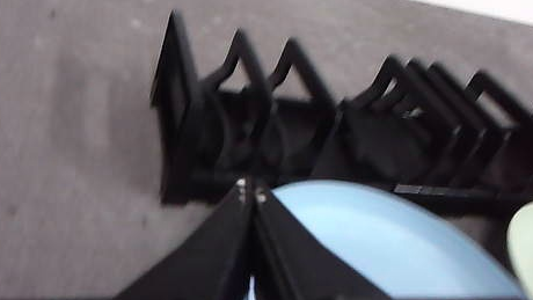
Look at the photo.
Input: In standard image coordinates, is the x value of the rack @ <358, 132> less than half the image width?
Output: No
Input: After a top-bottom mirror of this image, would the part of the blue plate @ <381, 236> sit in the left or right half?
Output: Right
